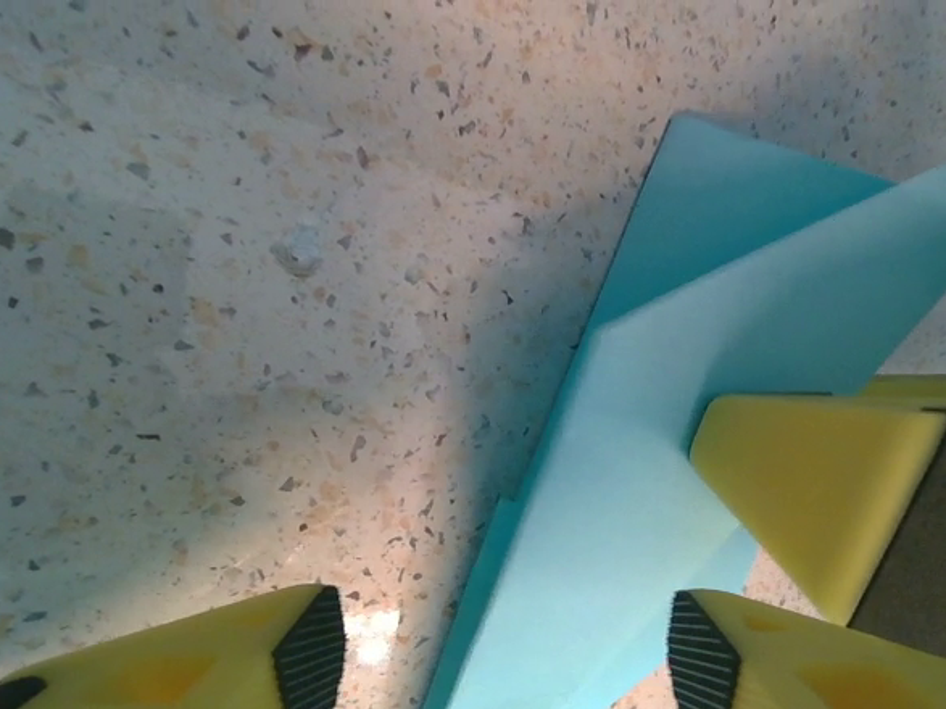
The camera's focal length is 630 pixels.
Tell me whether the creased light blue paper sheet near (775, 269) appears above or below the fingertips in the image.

above

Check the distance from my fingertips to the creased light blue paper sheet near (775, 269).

8.6cm

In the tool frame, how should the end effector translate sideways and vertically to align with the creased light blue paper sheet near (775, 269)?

right 5.4cm, up 3.7cm

